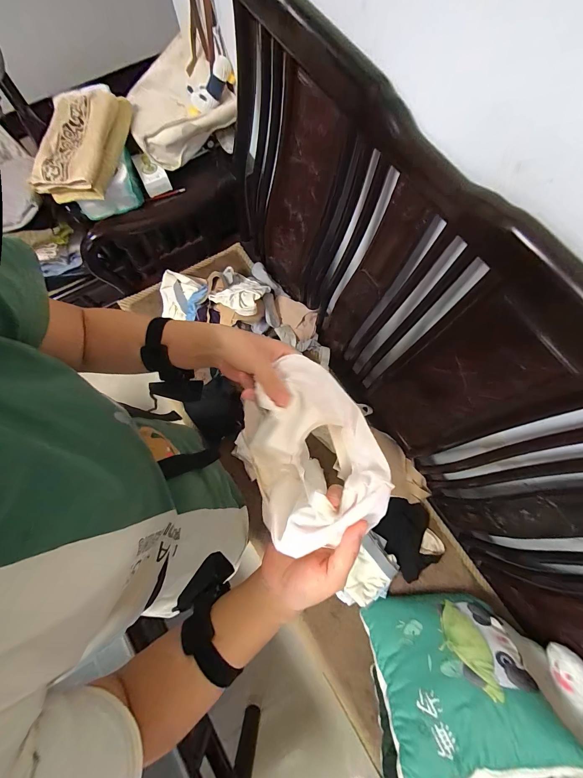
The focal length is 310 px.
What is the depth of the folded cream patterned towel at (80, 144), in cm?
89.0
